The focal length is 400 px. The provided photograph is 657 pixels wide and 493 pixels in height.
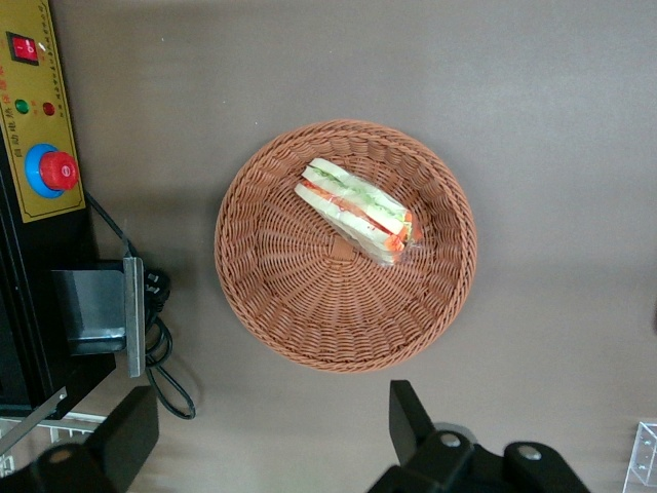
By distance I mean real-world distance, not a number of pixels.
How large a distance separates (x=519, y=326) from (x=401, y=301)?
15.9 centimetres

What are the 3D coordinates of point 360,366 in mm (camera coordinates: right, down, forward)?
(36, 139, 484)

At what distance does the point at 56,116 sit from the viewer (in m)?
0.450

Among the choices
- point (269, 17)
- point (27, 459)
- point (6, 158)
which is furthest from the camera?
point (27, 459)

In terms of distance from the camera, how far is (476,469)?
99 millimetres

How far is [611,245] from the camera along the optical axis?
0.476 metres

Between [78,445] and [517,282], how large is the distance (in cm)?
49.4

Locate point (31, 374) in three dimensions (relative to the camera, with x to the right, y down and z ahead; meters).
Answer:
(-0.317, 0.130, 0.419)

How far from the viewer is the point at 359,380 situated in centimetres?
55.1

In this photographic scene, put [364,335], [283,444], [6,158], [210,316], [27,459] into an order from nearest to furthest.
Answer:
[6,158], [364,335], [210,316], [283,444], [27,459]

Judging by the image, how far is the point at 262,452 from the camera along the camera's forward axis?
1.964 ft

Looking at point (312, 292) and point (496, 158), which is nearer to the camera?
point (496, 158)

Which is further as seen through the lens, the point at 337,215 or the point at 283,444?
the point at 283,444

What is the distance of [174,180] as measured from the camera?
49.4 cm

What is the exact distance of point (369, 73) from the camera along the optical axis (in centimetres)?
44.4

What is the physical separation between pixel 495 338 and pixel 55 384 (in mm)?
530

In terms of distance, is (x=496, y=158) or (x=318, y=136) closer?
(x=318, y=136)

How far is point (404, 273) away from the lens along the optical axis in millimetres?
490

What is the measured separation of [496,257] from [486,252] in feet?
0.048

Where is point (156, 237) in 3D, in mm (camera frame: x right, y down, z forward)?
(-228, -18, 517)

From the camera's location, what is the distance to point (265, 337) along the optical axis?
0.482 m

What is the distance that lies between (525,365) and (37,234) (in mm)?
605

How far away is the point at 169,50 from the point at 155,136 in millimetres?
98
